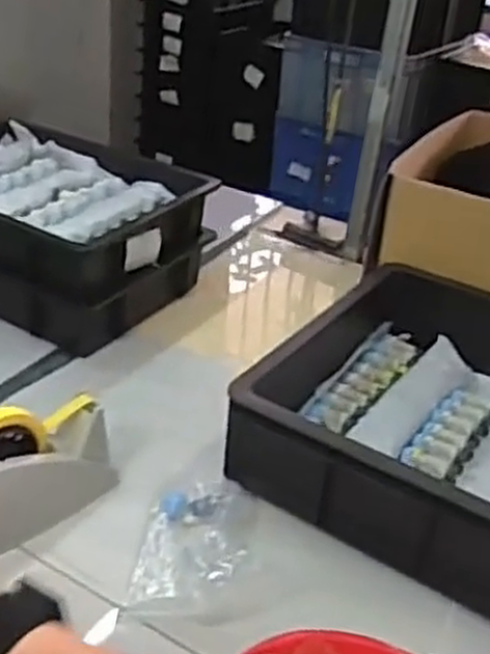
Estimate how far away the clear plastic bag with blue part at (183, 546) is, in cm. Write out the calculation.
Edges: (196, 483), (196, 614)
True span ~ 12.9 cm
Span in pixels = 614 - 483 = 131 px
Focal length ~ 800 px
Depth = focal length * true span / span in pixels = 800 * 12.9 / 131 = 78.8 cm
